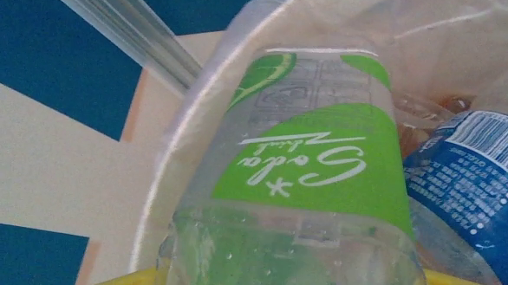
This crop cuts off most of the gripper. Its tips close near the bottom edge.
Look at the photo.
Input: By how much should the gripper move forward to bring its tips level with the blue label near (485, 183)? (Unit: m)
Output: 0.028 m
Input: Quick one: depth of the green label near (312, 174)? (Unit: m)
Output: 0.081 m
Input: Determine the left-right offset of the blue label near (485, 183) from the fingertips. (Unit: m)
Output: 0.067 m right
